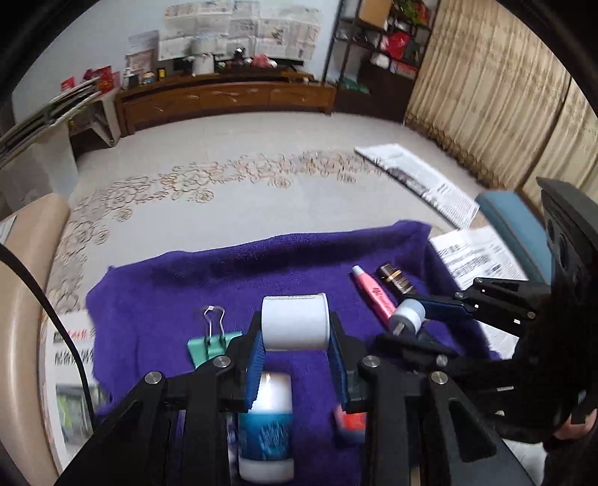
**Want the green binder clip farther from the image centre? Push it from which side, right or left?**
right

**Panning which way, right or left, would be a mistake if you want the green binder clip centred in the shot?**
right

